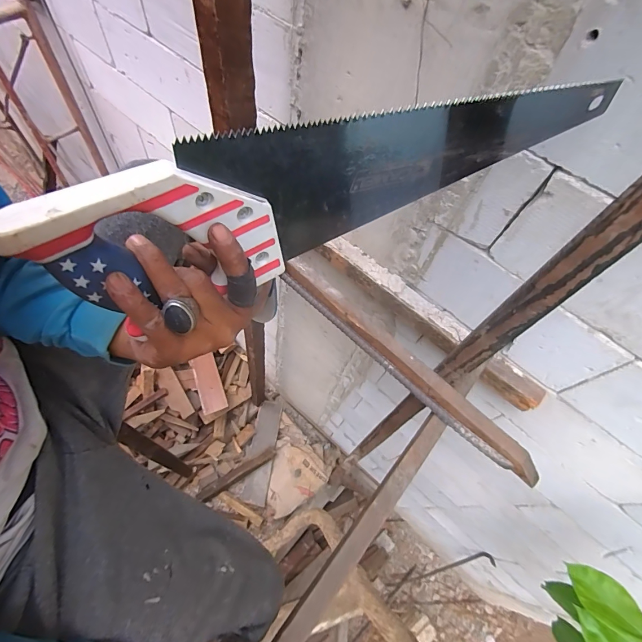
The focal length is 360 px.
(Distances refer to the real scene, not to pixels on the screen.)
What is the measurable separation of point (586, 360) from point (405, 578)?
7.084 feet

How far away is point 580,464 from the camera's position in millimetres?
895

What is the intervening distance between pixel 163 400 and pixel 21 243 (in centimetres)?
208.4

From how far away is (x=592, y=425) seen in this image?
793 mm

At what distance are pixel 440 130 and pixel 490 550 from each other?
6.181ft

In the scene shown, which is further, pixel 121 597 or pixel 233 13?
pixel 233 13

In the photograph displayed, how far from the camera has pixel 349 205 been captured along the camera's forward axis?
29.0cm

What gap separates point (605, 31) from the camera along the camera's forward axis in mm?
411

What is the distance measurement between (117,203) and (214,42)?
20.14 inches

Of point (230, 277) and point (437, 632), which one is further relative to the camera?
point (437, 632)

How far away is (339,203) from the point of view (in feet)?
0.93

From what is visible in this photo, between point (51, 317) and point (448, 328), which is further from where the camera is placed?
point (448, 328)

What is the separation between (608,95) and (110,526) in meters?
0.73

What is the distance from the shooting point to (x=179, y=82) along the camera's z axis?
0.95m

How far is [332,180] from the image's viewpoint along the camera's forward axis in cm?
26.6

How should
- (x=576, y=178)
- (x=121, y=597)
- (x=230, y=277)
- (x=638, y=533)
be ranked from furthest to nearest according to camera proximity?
(x=638, y=533) → (x=576, y=178) → (x=121, y=597) → (x=230, y=277)

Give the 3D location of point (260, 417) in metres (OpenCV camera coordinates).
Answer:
(-0.404, 0.631, 2.345)

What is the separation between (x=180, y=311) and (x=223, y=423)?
85.23 inches

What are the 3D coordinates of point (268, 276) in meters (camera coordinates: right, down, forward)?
(-0.044, -0.037, 0.285)

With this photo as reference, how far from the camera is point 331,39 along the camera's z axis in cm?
59.4

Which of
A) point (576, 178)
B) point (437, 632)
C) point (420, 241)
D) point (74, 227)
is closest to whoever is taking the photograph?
point (74, 227)

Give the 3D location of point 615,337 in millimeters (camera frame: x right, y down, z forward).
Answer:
(501, 26, 637)

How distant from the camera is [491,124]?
318mm
